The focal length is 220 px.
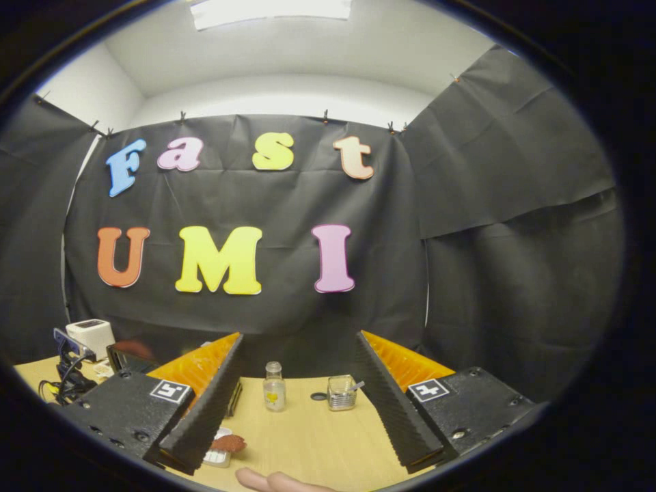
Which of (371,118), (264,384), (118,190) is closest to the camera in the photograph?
(264,384)

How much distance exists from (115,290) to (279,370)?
79.4 centimetres

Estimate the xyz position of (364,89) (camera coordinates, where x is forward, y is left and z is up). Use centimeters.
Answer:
(155.3, -41.5, 164.8)

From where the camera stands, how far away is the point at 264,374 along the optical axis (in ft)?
2.327

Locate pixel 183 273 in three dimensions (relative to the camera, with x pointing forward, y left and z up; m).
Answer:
(0.715, 0.556, -0.122)

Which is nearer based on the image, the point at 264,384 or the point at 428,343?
the point at 264,384

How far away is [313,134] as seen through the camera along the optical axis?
101.4 cm

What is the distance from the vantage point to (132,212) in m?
0.670

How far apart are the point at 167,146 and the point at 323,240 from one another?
0.945 m

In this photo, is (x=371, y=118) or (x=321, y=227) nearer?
(x=321, y=227)

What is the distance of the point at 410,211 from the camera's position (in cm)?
99.1

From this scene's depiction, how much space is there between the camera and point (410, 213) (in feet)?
3.244

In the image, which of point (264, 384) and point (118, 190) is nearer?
point (264, 384)

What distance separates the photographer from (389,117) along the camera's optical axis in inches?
47.30

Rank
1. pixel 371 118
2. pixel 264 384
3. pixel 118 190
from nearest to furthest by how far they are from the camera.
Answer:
pixel 264 384 < pixel 118 190 < pixel 371 118

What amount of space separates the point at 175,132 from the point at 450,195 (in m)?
1.361

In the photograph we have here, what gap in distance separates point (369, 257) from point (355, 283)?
0.138 meters

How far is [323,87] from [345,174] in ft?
3.889

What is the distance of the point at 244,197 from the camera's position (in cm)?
85.0

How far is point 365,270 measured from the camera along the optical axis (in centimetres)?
90.1

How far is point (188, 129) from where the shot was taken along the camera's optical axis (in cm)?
83.1

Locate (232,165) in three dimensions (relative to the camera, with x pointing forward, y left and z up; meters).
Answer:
(0.867, 0.418, 0.418)

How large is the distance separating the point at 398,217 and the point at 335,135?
1.913 ft
